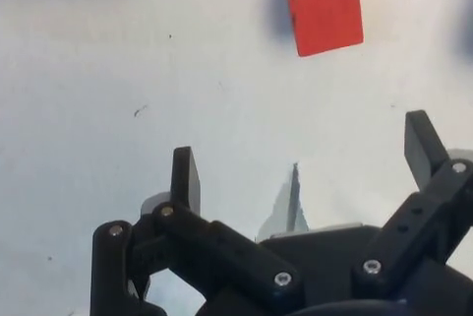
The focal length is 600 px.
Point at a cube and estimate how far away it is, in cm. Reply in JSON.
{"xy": [325, 19], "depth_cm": 42.8}
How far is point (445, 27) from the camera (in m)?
0.48
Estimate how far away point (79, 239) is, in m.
0.64
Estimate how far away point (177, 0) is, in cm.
47.3
